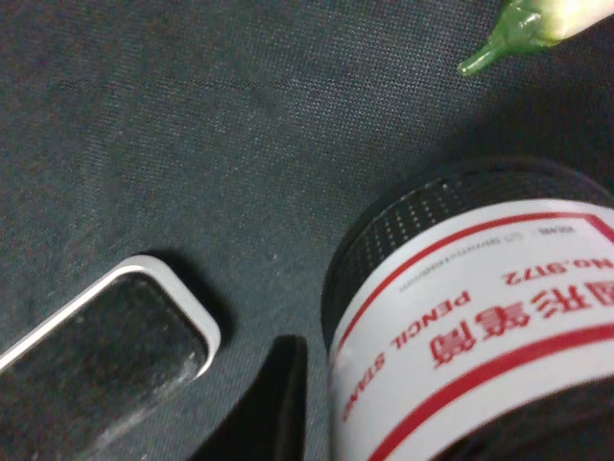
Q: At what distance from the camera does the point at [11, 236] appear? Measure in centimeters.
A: That's 25.8 centimeters.
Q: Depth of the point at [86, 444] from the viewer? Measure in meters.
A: The depth is 0.250 meters.
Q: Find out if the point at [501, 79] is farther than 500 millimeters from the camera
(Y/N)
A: N
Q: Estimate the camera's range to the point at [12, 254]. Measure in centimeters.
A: It's about 25.9 centimeters away.
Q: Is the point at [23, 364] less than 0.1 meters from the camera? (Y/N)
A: N
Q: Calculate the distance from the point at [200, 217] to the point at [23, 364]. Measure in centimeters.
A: About 9.4 centimeters.
